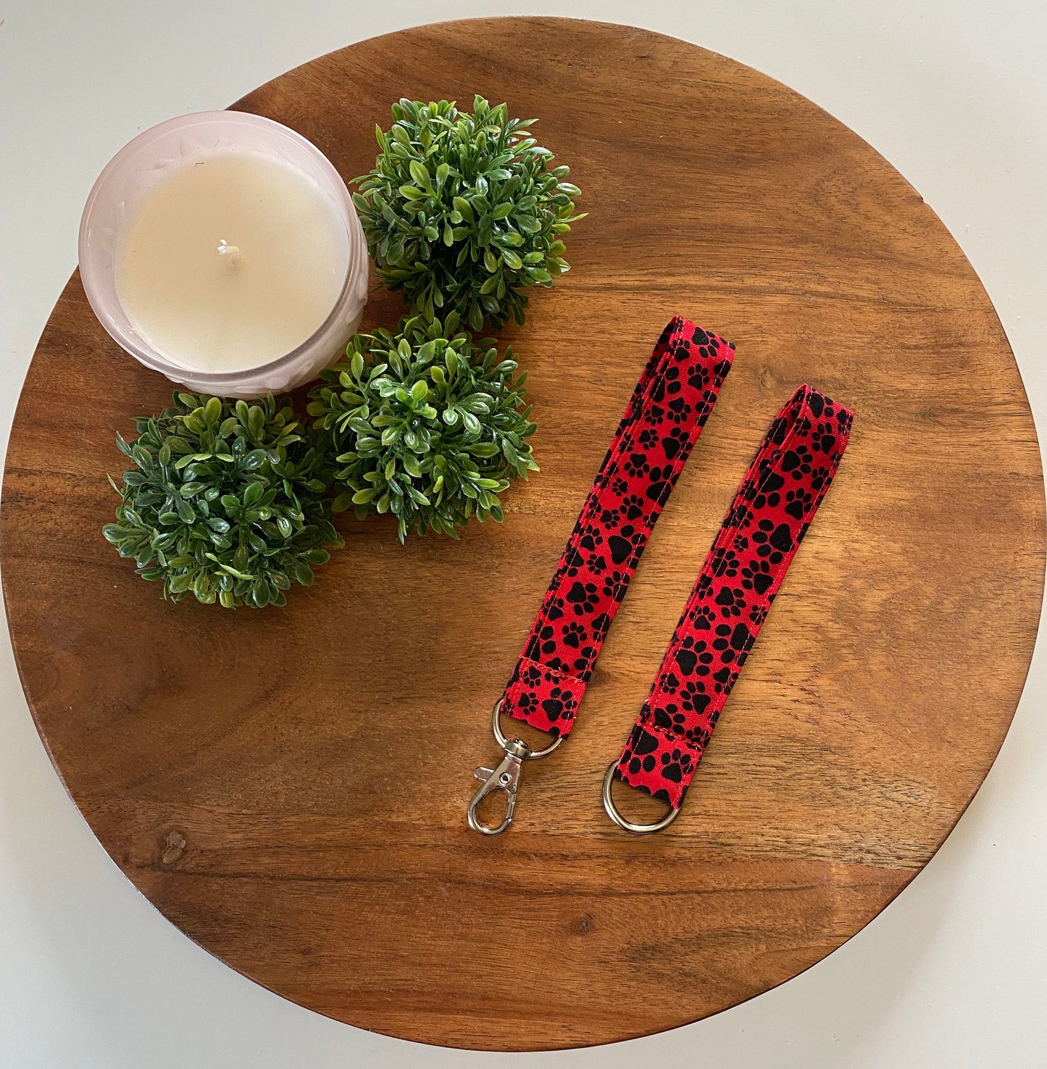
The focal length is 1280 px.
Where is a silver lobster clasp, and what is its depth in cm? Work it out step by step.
Pixel: (503, 776)
Edge pixels: (480, 833), (518, 738)
Size in the image = sqrt((518 - 480)^2 + (833 - 738)^2) = 102 px
Real size: about 3.6 cm
Distance = focal length * real size / size in the image = 1280 * 3.6 / 102 = 45.2 cm
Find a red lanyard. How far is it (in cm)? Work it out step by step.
Pixel: (605, 547)
Edge pixels: (481, 830), (699, 330)
Size in the image = sqrt((699 - 481)^2 + (830 - 330)^2) = 545 px
Real size: about 19.6 cm
Distance = focal length * real size / size in the image = 1280 * 19.6 / 545 = 46.0 cm
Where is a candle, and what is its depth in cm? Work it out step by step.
Pixel: (225, 254)
Edge pixels: (112, 161), (341, 352)
Size in the image = sqrt((341 - 112)^2 + (352 - 161)^2) = 298 px
Real size: about 9.3 cm
Distance = focal length * real size / size in the image = 1280 * 9.3 / 298 = 39.9 cm
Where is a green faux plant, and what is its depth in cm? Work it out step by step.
Pixel: (224, 501)
Edge pixels: (124, 472), (342, 543)
Size in the image = sqrt((342 - 124)^2 + (543 - 472)^2) = 229 px
Real size: about 7.4 cm
Distance = focal length * real size / size in the image = 1280 * 7.4 / 229 = 41.4 cm
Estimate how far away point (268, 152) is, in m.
0.408
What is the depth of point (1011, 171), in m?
0.573
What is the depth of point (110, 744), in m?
0.454
